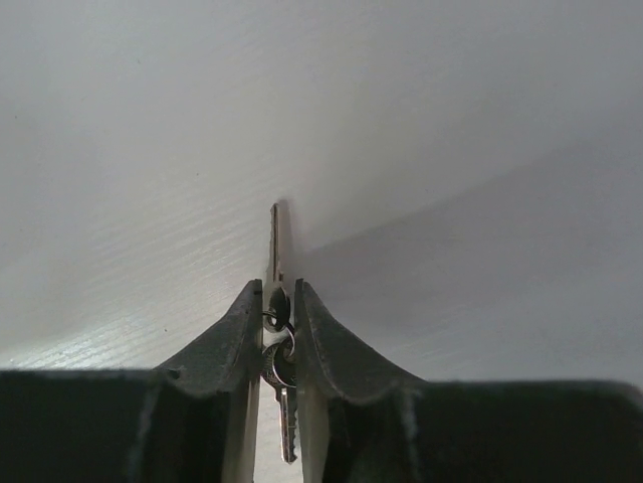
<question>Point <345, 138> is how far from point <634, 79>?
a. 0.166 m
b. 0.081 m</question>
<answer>b</answer>
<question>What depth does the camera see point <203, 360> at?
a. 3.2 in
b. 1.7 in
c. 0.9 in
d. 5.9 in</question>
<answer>a</answer>
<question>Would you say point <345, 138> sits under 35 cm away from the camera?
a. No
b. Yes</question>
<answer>b</answer>
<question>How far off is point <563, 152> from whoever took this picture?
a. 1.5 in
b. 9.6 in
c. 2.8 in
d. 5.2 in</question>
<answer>d</answer>
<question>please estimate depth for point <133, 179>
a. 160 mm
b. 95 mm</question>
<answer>a</answer>
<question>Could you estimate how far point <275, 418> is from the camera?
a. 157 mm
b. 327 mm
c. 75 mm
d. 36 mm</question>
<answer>a</answer>
